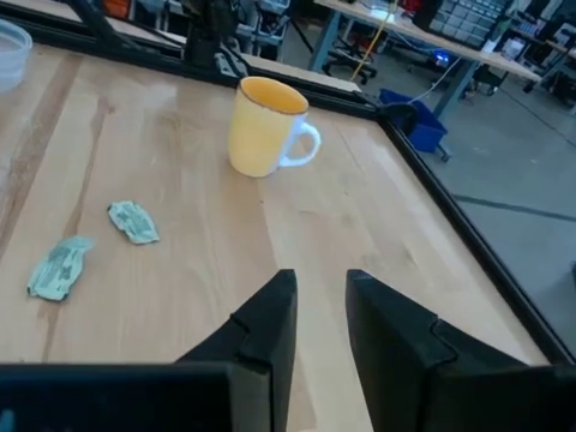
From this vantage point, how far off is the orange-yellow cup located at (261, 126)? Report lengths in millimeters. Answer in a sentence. Measured from the camera, the orange-yellow cup located at (261, 126) is 438 mm away.
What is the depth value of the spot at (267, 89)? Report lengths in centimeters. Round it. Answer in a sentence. The camera is separated from the spot at (267, 89) by 48 cm.
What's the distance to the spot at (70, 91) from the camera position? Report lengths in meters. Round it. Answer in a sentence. The spot at (70, 91) is at a depth of 0.50 m.
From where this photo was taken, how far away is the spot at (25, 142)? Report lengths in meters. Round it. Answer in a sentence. The camera sees the spot at (25, 142) at a depth of 0.40 m.
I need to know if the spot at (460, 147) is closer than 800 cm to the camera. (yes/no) yes
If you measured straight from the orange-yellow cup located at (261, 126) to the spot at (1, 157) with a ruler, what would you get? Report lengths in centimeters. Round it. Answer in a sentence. The spot at (1, 157) lies at a distance from the orange-yellow cup located at (261, 126) of about 26 cm.
